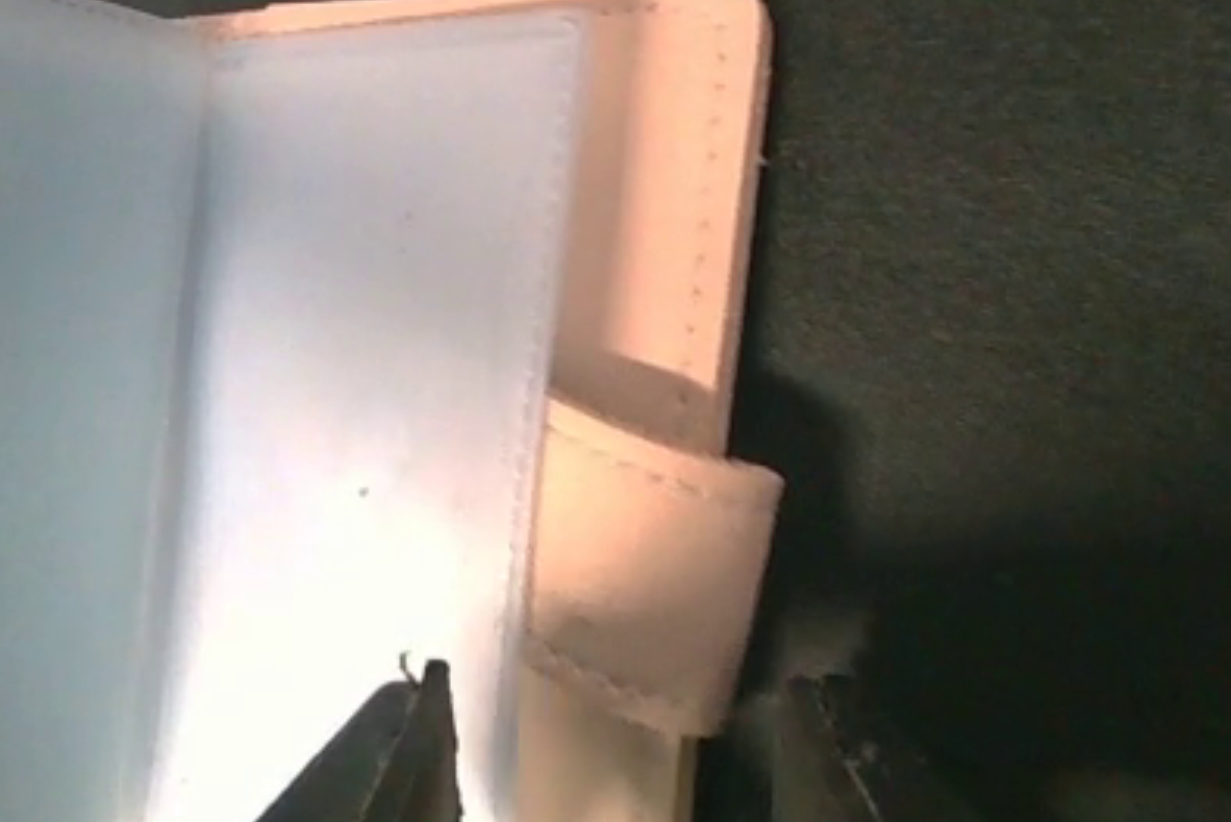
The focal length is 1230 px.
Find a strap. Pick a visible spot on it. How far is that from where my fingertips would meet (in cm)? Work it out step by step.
Where the fingertips would meet: pixel (616, 744), depth ≈ 9.6 cm
Strap: pixel (651, 532), depth ≈ 9.8 cm
Ahead = object depth − fingertip depth = 9.8 − 9.6 = 0.2 cm
Right of the fingertips ≈ 0.3 cm
Down from the fingertips ≈ -1.6 cm
Straight-line distance = √(ahead² + right² + down²) = √(0.2² + 0.3² + (-1.6)²) = 1.6 cm
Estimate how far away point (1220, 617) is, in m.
0.085
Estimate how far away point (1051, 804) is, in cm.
9.0
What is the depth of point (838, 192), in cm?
10.1
